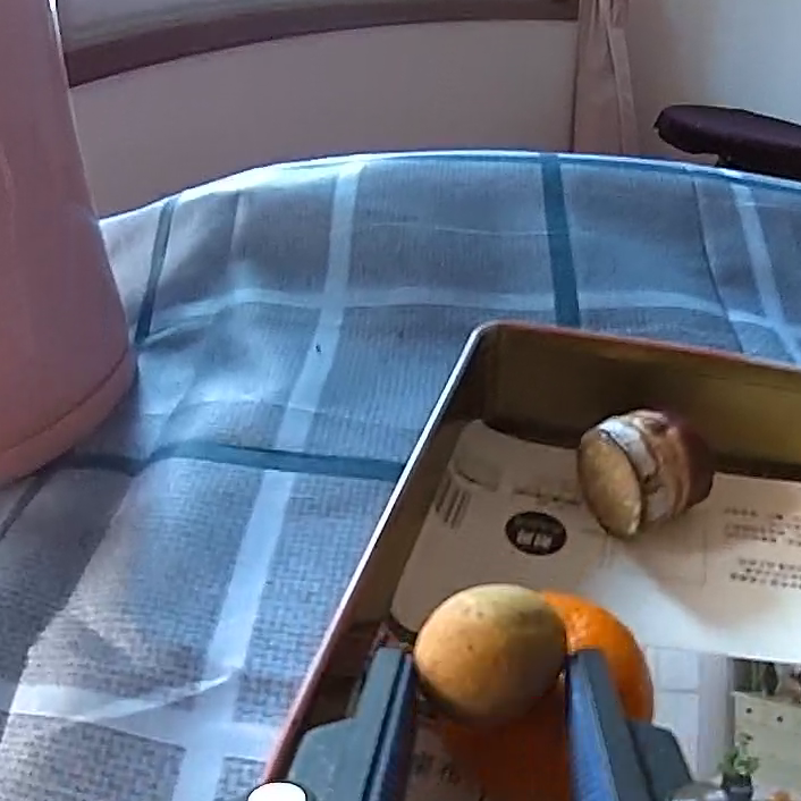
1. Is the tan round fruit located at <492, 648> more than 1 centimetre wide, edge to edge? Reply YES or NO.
YES.
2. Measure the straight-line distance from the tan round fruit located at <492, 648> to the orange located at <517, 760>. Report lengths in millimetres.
34 millimetres.
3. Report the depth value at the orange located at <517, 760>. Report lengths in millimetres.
131 millimetres.
